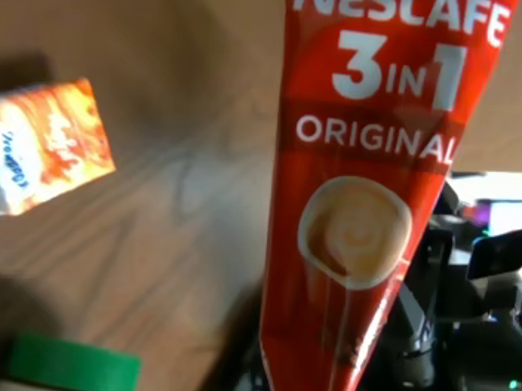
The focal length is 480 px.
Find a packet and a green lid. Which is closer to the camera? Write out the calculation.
Packet: at (392, 55), depth: about 7.5 cm
Green lid: at (55, 363), depth: about 23.3 cm
Comparison: 7.5 < 23.3
Closer: packet
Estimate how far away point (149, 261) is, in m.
0.367
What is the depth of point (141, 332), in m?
0.366
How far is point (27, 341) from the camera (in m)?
0.239
